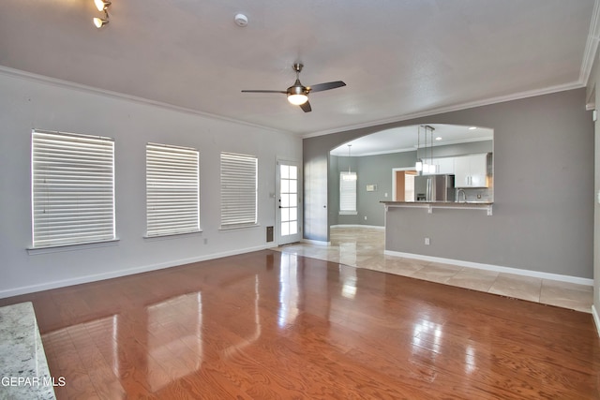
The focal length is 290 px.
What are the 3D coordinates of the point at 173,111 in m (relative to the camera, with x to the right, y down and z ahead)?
(-2.14, -1.50, 4.93)

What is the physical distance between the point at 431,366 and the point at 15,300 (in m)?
4.47

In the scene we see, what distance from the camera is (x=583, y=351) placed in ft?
7.60

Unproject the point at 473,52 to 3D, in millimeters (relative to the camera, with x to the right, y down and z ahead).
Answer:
(1844, -1560, 3080)

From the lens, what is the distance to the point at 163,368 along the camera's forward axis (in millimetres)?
2098

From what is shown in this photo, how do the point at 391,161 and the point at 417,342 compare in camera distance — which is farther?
the point at 391,161

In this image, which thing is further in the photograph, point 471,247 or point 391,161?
point 391,161

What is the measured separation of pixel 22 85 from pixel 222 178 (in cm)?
299

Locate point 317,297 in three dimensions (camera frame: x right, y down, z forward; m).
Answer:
(0.21, 1.18, 3.52)

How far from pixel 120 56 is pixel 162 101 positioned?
1.53 metres

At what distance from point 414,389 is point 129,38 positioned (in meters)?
3.74

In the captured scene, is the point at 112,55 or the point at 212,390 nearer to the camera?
the point at 212,390

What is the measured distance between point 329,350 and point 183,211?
12.2 feet

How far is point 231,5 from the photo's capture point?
7.55 feet

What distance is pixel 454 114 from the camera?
4.97 m

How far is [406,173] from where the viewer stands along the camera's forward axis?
10.7 metres

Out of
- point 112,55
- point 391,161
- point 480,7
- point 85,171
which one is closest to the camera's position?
point 480,7

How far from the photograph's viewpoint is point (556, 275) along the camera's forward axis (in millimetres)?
4156

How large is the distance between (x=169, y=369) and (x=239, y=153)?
4426mm

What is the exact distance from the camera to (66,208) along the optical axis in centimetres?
385

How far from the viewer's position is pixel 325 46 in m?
2.90

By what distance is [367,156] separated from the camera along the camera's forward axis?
10539mm

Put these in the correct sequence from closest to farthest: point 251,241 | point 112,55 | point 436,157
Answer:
point 112,55 → point 251,241 → point 436,157
